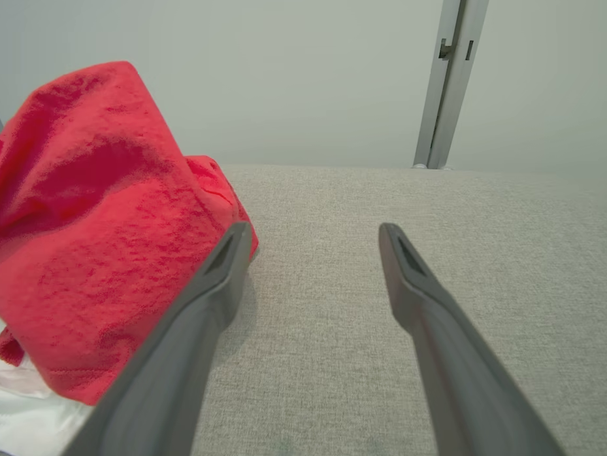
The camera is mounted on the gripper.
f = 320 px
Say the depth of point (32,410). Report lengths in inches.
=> 6.8
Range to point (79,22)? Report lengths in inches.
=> 23.1
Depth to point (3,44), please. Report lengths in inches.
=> 24.2
